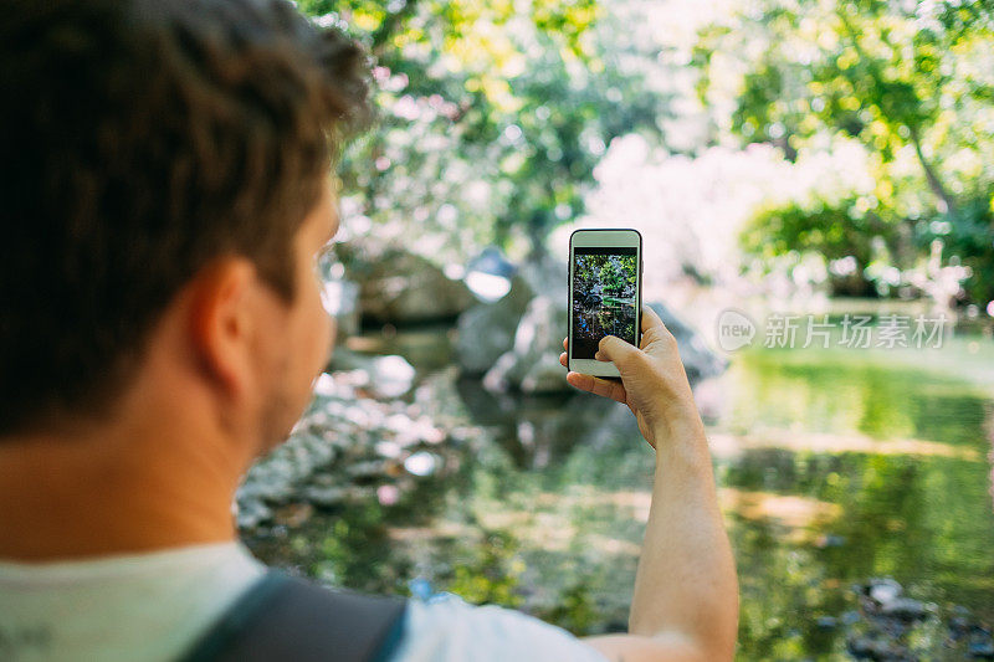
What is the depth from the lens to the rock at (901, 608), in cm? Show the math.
Edges: (880, 605), (928, 616)
Physical size parallel to the image plane: about 16.3 cm
Size in pixels = sqrt((928 - 880)^2 + (616 - 605)^2) = 49 px
Focal length: about 800 px
Distance = focal length * physical size / size in pixels = 800 * 16.3 / 49 = 266.1 cm
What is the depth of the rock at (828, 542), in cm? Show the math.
Edges: (815, 542), (846, 539)
Physical size parallel to the image plane: about 12.6 cm
Size in pixels = sqrt((846 - 815)^2 + (542 - 539)^2) = 31 px
Distance = focal length * physical size / size in pixels = 800 * 12.6 / 31 = 325.2 cm
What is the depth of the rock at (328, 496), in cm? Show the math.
Edges: (301, 495), (349, 495)
Physical size parallel to the image plane: about 22.9 cm
Size in pixels = 349 - 301 = 48 px
Distance = focal length * physical size / size in pixels = 800 * 22.9 / 48 = 381.7 cm
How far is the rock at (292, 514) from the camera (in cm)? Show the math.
Edges: (275, 515), (312, 515)
Physical size parallel to the image plane: about 16.8 cm
Size in pixels = 312 - 275 = 37 px
Distance = focal length * physical size / size in pixels = 800 * 16.8 / 37 = 363.2 cm
